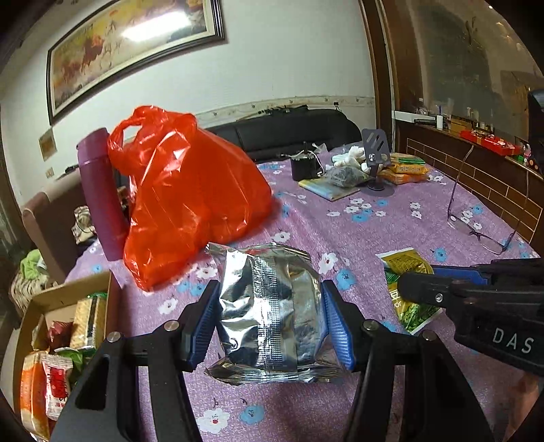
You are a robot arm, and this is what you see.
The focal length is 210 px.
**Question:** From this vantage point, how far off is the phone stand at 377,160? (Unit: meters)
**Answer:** About 0.359 meters from the camera.

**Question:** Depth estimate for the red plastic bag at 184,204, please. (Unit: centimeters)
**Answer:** Depth: 24.3 centimeters.

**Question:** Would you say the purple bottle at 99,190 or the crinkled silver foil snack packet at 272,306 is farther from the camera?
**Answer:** The purple bottle, I'd say.

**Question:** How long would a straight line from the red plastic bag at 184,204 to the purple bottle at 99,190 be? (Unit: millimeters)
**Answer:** Around 172 millimeters.

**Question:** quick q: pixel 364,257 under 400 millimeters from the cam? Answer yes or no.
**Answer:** Yes.

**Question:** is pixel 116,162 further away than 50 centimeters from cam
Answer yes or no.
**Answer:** No.

